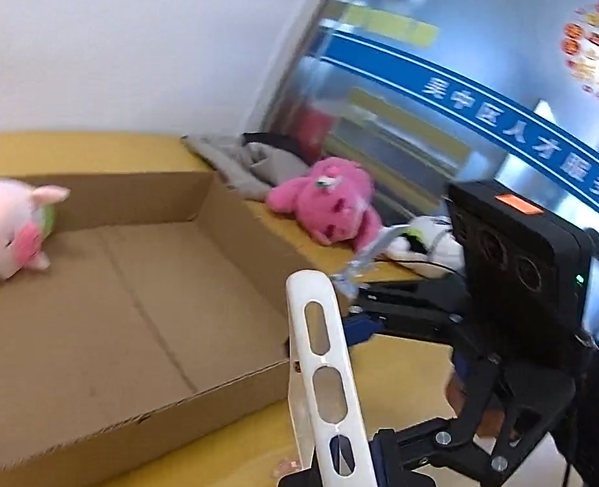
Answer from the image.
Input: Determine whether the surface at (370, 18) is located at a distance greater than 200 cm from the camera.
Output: No.
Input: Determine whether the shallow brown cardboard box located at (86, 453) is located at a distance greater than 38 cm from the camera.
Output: No.
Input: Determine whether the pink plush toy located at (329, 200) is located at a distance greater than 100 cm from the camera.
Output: No.
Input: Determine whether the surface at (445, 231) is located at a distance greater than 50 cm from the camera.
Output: Yes.
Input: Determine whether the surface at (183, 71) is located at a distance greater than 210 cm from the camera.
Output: No.
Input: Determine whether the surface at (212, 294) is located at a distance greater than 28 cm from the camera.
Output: Yes.
